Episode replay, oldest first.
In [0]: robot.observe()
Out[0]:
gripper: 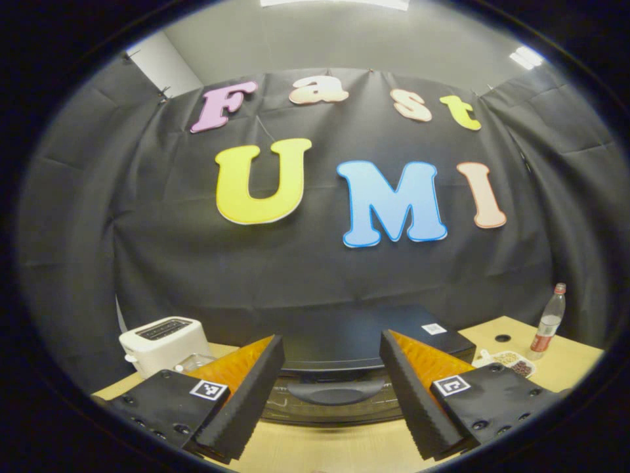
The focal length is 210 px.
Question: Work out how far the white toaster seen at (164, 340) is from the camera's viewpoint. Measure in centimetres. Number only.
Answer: 30.8

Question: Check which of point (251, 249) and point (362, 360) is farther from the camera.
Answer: point (251, 249)

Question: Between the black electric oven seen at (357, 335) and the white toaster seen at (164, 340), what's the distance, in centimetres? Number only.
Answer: 40.2

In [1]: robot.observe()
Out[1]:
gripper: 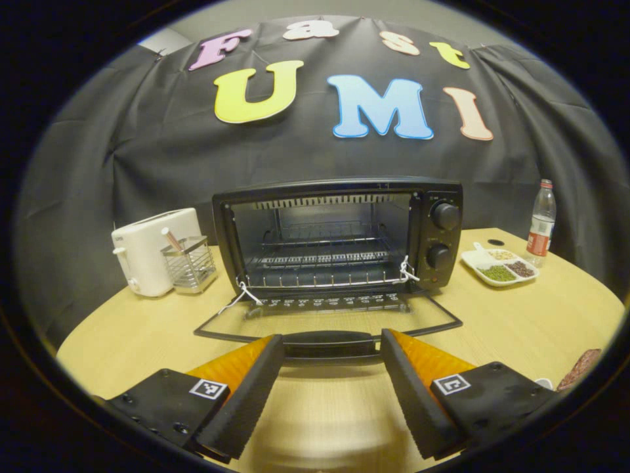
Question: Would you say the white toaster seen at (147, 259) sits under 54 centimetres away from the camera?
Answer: Yep

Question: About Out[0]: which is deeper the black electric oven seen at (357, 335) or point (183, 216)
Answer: point (183, 216)

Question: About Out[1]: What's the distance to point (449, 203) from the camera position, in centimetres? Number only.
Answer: 24.3

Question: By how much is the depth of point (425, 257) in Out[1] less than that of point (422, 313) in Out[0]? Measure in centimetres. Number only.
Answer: 8.9

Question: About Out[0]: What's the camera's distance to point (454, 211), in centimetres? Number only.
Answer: 61.8

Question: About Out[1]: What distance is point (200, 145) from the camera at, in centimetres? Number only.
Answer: 59.6

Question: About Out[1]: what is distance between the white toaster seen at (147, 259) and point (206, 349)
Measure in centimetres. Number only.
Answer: 26.2

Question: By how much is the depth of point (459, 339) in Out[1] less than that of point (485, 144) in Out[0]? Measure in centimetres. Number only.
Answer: 49.0

